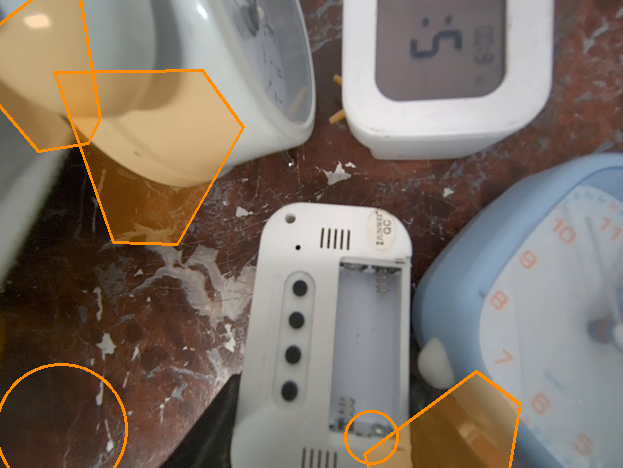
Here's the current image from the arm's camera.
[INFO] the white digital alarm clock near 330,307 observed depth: 3 inches.
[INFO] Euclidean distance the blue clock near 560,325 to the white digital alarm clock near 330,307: 3 inches.
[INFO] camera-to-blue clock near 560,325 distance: 3 inches.
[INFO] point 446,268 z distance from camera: 4 inches.
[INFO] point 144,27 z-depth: 2 inches.
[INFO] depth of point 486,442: 4 inches.
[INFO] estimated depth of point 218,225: 5 inches.
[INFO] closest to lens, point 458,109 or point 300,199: Point 458,109.
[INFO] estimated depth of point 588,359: 3 inches.
